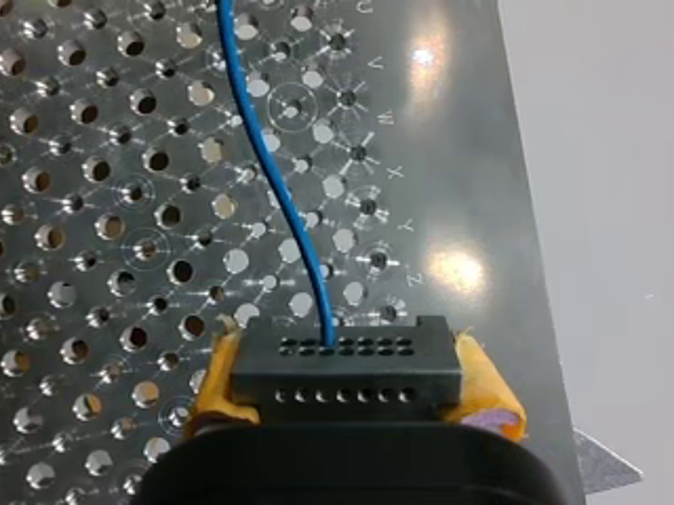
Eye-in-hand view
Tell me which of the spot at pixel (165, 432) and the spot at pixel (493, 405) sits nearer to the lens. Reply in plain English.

Of the spot at pixel (165, 432) and the spot at pixel (493, 405), the camera is closer to the spot at pixel (493, 405).

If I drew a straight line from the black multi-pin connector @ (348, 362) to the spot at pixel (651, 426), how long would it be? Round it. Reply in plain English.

The 3D distance between the black multi-pin connector @ (348, 362) and the spot at pixel (651, 426) comes to 21 cm.

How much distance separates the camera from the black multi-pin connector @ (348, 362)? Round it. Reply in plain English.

From the look of it, the black multi-pin connector @ (348, 362) is 11 cm from the camera.

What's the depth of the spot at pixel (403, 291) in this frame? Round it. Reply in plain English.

In this image, the depth of the spot at pixel (403, 291) is roughly 23 cm.

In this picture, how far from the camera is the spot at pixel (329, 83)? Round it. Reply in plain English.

The depth at the spot at pixel (329, 83) is 23 cm.

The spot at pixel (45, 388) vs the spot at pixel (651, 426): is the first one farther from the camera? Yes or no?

No

